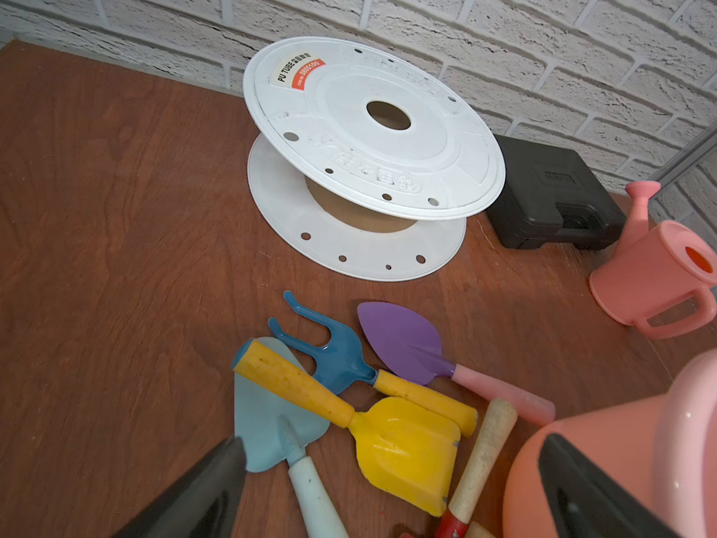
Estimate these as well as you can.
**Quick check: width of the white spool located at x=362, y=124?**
30.8 centimetres.

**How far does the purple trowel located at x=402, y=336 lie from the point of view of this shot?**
31.7 centimetres.

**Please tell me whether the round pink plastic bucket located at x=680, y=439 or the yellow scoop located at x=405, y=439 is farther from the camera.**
The yellow scoop.

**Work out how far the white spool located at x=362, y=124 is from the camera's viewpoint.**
32.4 centimetres.

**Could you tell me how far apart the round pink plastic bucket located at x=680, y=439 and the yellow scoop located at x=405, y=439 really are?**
18.2 centimetres.

